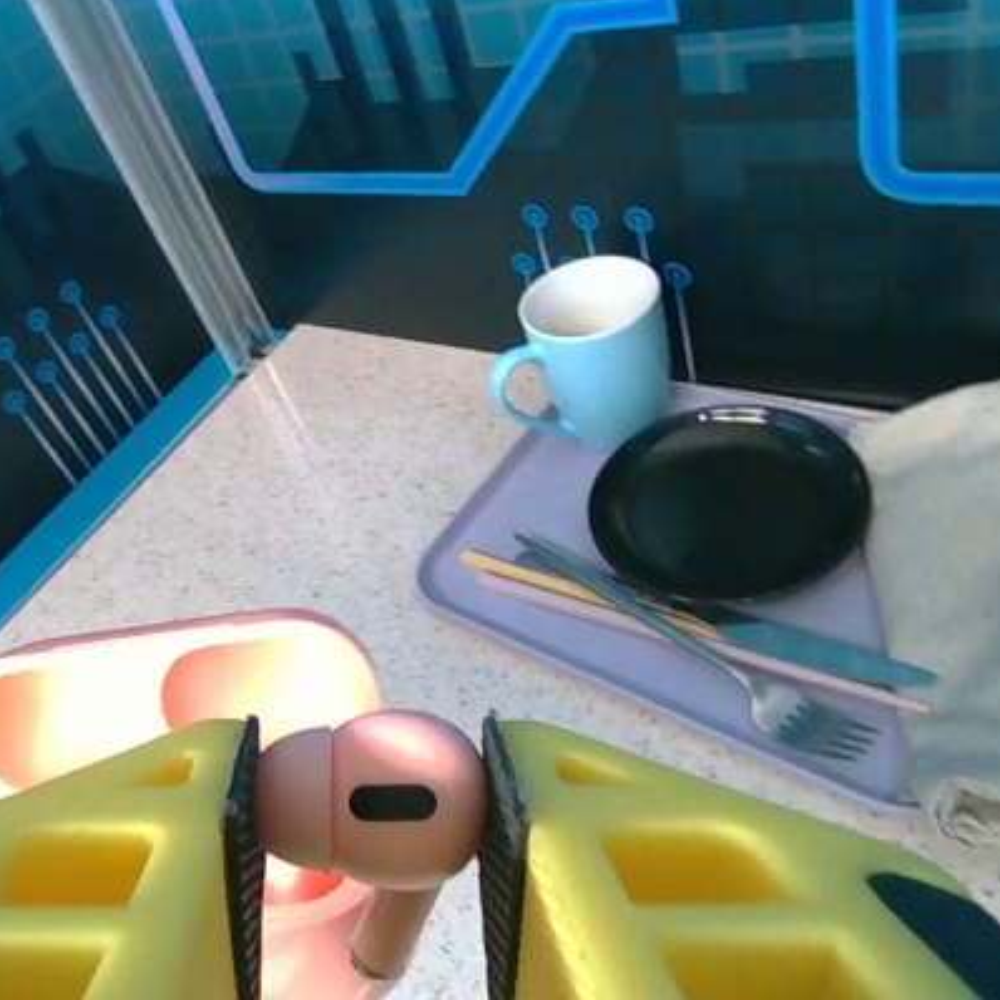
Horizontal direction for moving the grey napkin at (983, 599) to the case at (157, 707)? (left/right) Left.
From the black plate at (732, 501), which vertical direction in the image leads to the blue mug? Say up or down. Up.
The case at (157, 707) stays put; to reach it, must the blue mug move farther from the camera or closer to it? Closer.
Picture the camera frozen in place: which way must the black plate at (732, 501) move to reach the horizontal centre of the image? Left.
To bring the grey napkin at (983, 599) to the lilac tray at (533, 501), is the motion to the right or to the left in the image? Left.
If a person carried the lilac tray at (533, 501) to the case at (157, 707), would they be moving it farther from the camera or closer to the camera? Closer.
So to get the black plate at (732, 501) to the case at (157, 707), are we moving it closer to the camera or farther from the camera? Closer.
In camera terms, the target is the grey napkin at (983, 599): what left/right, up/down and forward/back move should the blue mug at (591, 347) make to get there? 15.3cm to the right, 12.2cm down and 11.8cm back.
